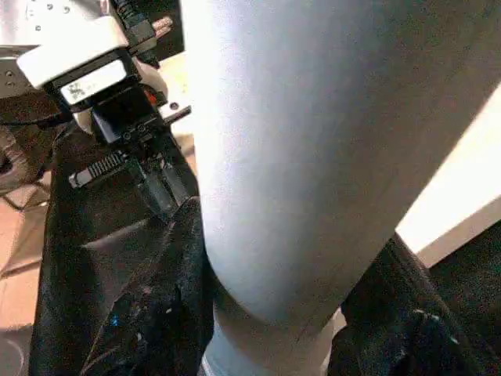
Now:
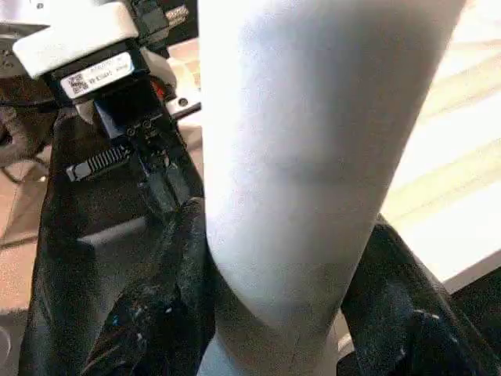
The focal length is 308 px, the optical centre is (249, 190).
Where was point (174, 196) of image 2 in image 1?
[172, 195]
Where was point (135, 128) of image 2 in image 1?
[131, 132]
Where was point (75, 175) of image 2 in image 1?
[77, 183]
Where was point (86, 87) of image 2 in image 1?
[84, 93]
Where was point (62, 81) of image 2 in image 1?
[62, 89]
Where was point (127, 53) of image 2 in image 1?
[119, 61]
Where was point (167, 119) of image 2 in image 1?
[160, 122]
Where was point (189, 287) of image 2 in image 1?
on the gripper
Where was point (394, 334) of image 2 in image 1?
on the gripper
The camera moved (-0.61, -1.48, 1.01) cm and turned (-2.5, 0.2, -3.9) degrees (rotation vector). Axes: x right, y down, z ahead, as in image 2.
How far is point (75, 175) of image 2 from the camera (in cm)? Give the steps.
Same point in image 1: (77, 183)
Lens distortion: small
With the camera's turn undone = (77, 183) rotated by (2.5, -0.2, 3.9) degrees = (76, 158)
Disparity in y = 158 − 175 = -17 px
Pixels from centre = 158 − 190 = -32 px
Depth = (focal length × move down − pixels from centre × move ahead) / disparity = (308 × (-1.48) − (-32) × 1.01) / (-17) = (-455.84 − (-32.32)) / (-17) = -423.52 / (-17) = 24.9 cm
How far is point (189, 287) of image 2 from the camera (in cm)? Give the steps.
Same point in image 1: it moves with the camera, so can't triangulate
Depth ≈ 6.7 cm
